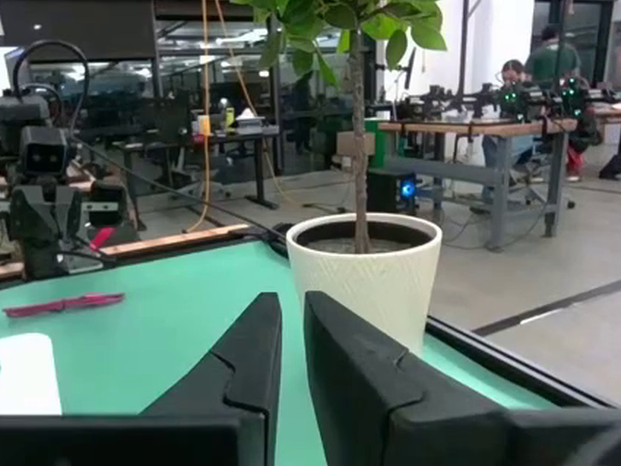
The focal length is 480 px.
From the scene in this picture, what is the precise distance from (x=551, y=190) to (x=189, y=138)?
267.7cm

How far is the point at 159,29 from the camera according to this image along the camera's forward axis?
13.077 feet

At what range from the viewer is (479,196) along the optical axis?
3.744m

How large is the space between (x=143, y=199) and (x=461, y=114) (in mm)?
2897

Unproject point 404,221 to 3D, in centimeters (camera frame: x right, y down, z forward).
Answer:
(8.6, -1.1, 45.6)

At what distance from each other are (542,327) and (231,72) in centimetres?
347.1

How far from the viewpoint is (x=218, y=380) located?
64mm

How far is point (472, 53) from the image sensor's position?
12.943 feet

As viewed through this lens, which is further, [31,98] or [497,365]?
[31,98]

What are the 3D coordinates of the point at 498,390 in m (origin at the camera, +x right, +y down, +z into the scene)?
(0.157, 0.133, 0.416)

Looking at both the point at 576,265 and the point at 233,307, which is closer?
the point at 233,307

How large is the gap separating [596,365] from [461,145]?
2.299 metres

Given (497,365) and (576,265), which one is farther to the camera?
(576,265)

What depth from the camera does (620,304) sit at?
2362 millimetres

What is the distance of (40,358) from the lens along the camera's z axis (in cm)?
33.8

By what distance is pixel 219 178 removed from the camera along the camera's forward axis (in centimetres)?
439.9

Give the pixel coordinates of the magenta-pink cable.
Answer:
[65,306]

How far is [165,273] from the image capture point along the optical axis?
2.230ft
